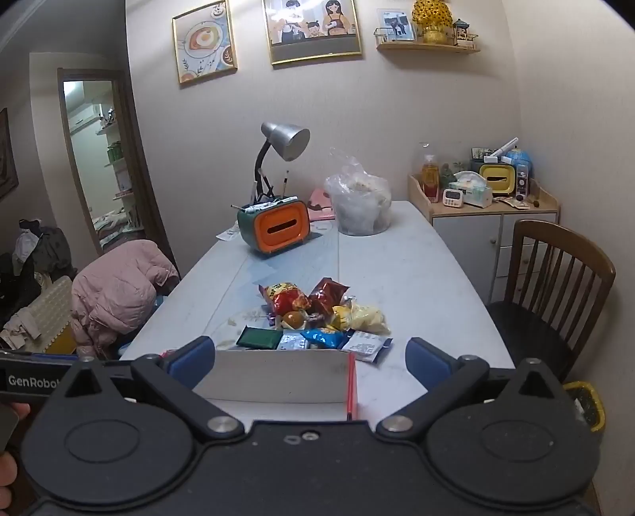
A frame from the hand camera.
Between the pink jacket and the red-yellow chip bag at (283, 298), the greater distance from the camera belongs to the pink jacket.
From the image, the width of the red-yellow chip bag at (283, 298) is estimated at 8.2 cm.
